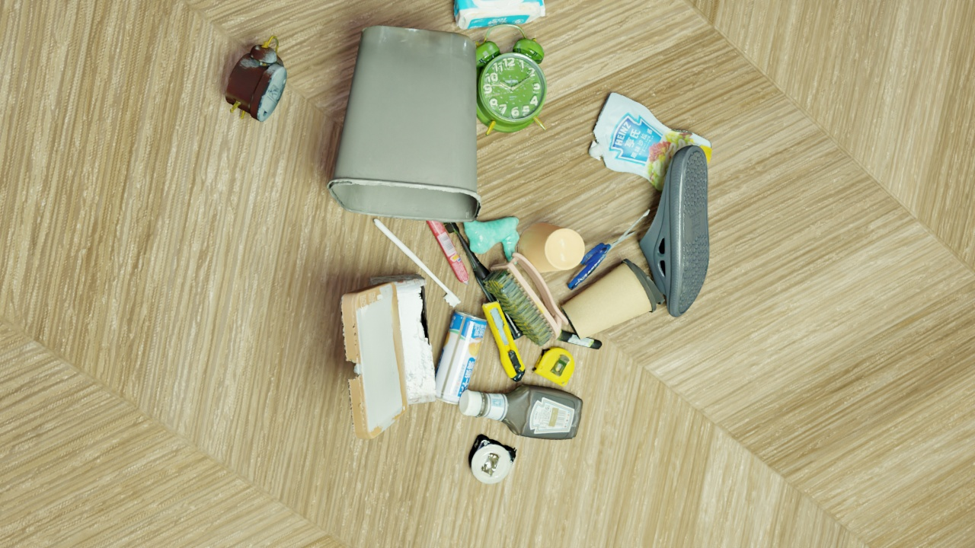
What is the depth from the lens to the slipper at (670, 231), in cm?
109.2
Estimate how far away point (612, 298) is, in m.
1.03
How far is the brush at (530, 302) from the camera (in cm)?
104.8
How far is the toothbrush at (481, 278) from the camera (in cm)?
106.8
